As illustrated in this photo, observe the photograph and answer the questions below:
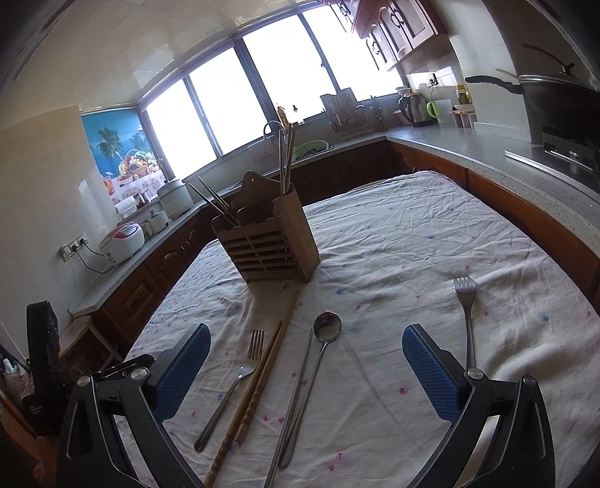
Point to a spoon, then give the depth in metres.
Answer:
(323, 338), 0.254 metres

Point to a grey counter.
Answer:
(525, 169)

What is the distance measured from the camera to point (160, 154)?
2075mm

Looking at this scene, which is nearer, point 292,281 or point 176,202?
point 292,281

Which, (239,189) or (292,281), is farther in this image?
(239,189)

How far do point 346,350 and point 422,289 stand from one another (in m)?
0.120

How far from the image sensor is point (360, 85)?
1626 millimetres

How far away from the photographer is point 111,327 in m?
0.789

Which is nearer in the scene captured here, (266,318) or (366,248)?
(266,318)

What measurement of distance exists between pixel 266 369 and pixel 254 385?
2.4 cm

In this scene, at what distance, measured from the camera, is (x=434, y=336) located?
196 mm

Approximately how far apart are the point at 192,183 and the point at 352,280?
2.379 meters

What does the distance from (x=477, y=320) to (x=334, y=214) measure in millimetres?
425

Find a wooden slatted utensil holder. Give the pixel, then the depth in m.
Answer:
(268, 244), 0.356 m

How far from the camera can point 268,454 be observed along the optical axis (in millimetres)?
153

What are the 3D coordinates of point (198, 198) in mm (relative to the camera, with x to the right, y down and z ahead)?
(-1137, -629, 2224)

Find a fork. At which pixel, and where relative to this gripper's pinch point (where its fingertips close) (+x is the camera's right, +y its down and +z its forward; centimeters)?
(236,379), offset (-8.3, 11.0, 11.4)

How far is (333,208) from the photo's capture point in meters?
0.590

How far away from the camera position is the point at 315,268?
0.389 meters

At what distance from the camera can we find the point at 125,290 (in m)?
0.893

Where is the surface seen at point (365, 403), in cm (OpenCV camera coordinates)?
(5.3, 12.9, 17.1)
